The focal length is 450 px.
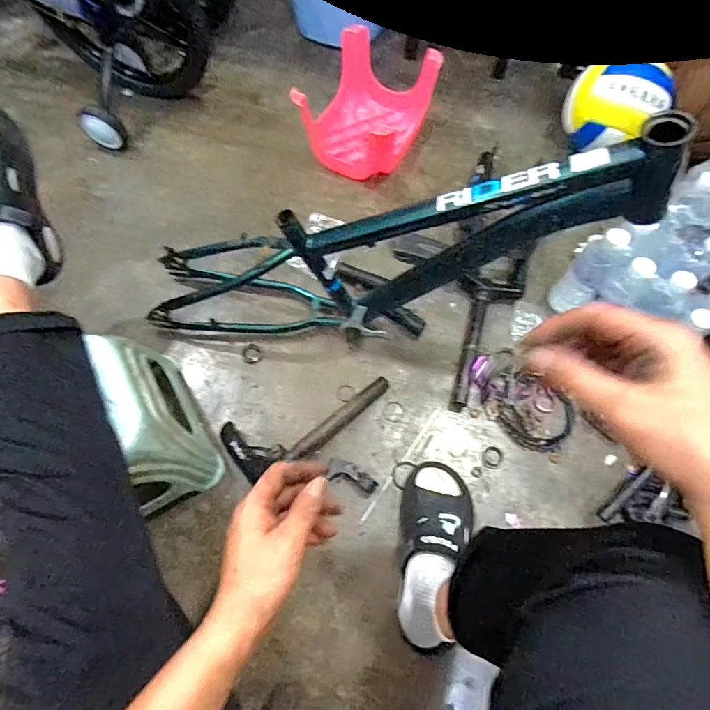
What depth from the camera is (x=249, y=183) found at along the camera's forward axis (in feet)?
3.492

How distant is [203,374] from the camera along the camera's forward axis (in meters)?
0.868

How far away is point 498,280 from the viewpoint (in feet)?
3.091

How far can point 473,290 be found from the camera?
90.2 centimetres

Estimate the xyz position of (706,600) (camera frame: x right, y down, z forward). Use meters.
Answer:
(0.202, 0.142, 0.256)

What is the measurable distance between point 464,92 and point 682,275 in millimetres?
767

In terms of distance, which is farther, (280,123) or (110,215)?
(280,123)

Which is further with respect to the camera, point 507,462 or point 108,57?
point 108,57

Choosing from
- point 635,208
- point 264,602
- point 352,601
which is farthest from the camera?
point 352,601

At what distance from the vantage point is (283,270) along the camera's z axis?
3.002 feet

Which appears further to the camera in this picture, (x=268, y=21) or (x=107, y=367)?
(x=268, y=21)

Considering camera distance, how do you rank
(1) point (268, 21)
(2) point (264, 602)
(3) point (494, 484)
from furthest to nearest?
(1) point (268, 21), (3) point (494, 484), (2) point (264, 602)

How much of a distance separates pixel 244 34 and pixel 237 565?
144.8 centimetres

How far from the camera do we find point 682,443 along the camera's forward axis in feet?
0.799

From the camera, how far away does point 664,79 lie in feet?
2.980

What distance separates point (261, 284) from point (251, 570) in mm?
630

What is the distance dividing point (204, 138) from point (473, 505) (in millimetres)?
1036

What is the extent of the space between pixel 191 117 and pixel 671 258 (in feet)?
3.673

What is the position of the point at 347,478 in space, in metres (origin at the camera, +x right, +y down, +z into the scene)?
(-0.013, 0.214, 0.775)

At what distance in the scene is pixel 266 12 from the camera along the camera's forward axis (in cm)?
126.7

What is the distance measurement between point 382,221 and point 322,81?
81.9 cm

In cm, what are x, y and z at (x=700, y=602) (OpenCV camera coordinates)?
(20.1, 14.3, 25.8)

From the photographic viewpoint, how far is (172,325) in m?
0.868
